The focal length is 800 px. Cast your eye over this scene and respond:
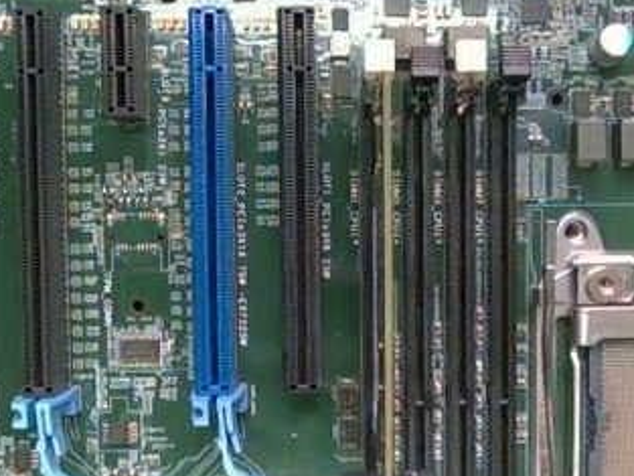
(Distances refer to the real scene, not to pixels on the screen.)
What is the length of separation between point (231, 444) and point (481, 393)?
6.2 cm

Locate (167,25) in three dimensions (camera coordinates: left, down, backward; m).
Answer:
(0.036, -0.051, -0.195)

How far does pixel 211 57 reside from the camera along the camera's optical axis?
0.188 metres

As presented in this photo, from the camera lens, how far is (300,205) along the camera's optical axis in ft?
0.634

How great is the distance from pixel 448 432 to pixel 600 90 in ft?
0.303

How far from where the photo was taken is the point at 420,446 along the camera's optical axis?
19.5cm

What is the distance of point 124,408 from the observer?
197 millimetres

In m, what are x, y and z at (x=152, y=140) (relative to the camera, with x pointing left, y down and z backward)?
(0.040, -0.024, -0.196)

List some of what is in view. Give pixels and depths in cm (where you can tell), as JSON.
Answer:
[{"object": "motherboard", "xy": [128, 240], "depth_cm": 19.6}, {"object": "ram", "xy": [387, 278]}]

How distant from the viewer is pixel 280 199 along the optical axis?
19.5cm

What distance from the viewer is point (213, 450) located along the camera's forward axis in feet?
0.646

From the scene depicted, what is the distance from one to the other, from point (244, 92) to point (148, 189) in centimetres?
3.3

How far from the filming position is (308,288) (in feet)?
0.633

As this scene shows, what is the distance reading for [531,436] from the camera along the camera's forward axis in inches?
7.69

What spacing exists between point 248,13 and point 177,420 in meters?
0.101
